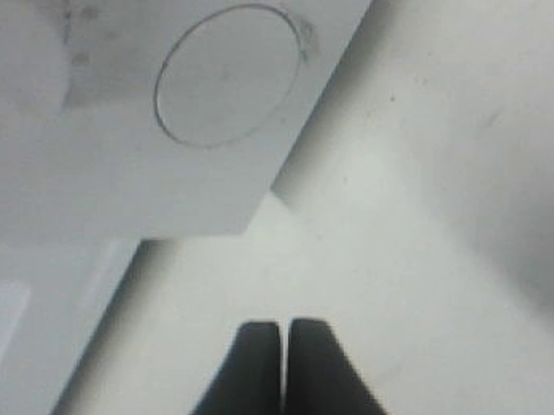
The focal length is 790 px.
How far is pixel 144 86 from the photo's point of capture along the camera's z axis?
0.154 m

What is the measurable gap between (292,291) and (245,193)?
36 mm

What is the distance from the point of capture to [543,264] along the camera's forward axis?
0.162m

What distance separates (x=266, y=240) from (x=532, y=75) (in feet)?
0.293

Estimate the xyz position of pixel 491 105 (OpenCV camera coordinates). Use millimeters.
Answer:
(46, -22, 171)

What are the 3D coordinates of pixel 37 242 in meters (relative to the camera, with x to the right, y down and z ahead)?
(-0.050, 0.007, 0.167)

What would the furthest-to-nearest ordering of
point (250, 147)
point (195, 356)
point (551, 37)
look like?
point (195, 356) > point (250, 147) > point (551, 37)

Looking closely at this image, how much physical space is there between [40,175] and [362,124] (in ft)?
0.267

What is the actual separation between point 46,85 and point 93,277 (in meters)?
0.085

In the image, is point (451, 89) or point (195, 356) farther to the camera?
point (195, 356)

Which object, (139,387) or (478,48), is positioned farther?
(139,387)

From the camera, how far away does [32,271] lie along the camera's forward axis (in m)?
0.178

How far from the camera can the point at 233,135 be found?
177mm

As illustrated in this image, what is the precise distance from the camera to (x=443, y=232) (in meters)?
0.180

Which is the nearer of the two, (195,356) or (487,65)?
(487,65)

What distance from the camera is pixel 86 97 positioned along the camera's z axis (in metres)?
0.149

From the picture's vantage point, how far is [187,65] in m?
0.157

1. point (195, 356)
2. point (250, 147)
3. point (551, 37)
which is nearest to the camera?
point (551, 37)

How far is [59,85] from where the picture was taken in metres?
0.124

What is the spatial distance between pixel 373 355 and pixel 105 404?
0.410ft

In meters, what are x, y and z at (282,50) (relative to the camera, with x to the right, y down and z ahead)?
(0.001, -0.034, 0.168)

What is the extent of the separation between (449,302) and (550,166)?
0.038 metres

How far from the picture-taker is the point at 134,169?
0.550 feet
